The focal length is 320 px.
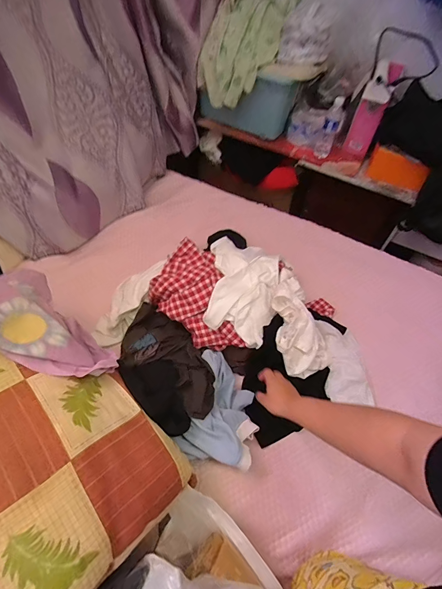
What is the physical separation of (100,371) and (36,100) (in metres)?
0.786

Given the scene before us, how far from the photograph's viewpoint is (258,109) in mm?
1260

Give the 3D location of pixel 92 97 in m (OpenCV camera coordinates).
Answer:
(-0.393, -0.603, 0.972)

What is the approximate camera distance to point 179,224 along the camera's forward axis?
118.2cm

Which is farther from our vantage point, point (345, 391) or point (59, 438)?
point (345, 391)

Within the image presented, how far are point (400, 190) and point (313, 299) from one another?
59.3cm

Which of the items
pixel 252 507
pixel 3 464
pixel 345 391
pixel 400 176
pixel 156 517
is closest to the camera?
pixel 3 464

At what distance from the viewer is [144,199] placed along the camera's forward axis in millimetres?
1174

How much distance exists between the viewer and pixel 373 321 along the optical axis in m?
0.985

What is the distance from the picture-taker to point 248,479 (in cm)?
73.4

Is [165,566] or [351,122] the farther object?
[351,122]

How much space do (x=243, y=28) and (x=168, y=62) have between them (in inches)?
12.28

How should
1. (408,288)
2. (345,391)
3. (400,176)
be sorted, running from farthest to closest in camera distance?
(400,176)
(408,288)
(345,391)

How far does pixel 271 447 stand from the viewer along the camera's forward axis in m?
0.765

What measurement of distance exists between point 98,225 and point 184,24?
80.4cm

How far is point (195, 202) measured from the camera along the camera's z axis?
49.16 inches

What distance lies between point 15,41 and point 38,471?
1008mm

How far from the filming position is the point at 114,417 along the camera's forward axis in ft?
1.906

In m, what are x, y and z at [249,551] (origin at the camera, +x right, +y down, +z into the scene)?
(0.056, 0.495, 0.611)

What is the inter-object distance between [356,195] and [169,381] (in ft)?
3.533

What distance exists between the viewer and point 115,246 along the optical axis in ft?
3.504

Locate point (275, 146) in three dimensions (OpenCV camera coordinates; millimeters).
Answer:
(230, -629, 1349)

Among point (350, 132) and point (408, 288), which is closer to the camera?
point (408, 288)
